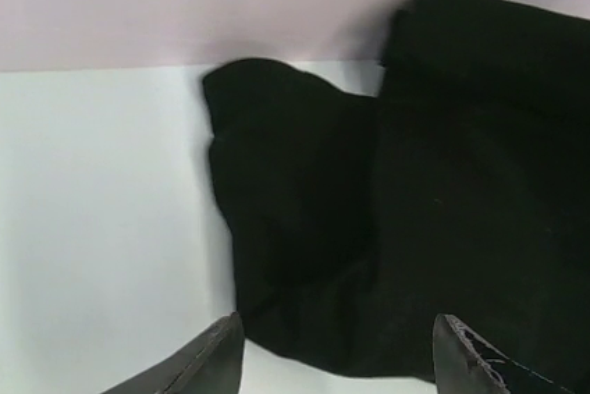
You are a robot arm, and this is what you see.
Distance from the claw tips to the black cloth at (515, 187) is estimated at 13.6 cm.
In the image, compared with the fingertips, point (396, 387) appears lower.
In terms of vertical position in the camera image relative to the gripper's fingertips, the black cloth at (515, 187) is further up.
